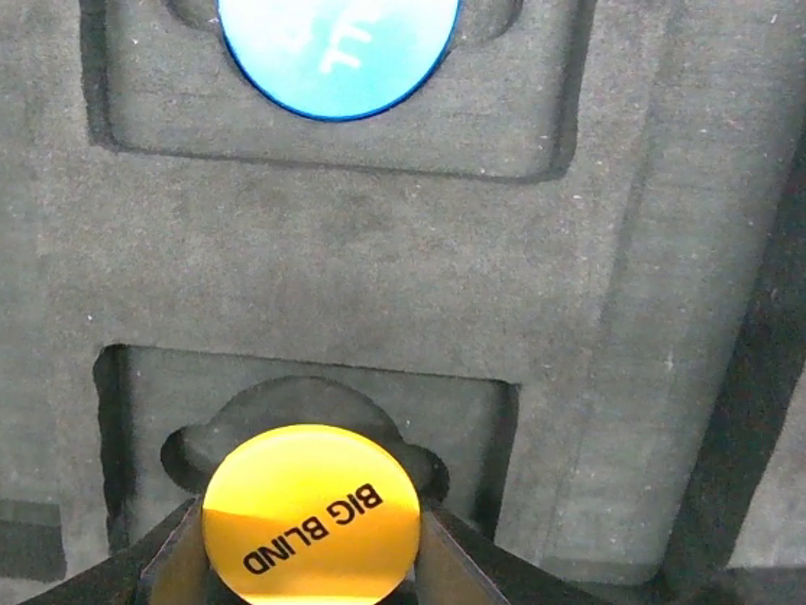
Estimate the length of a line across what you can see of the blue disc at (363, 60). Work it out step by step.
Actual size ~ 4.1 cm
Edge pixels: (236, 60), (439, 60)
Size in the image = 439 - 236 = 203 px
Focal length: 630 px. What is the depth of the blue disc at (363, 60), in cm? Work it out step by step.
Depth = focal length * actual size / size in the image = 630 * 4.1 / 203 = 12.7 cm
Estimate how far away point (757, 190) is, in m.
0.13
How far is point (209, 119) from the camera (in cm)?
12.8
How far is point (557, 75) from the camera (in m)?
0.12
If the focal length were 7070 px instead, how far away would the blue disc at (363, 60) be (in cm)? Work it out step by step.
Depth = focal length * actual size / size in the image = 7070 * 4.1 / 203 = 142.8 cm
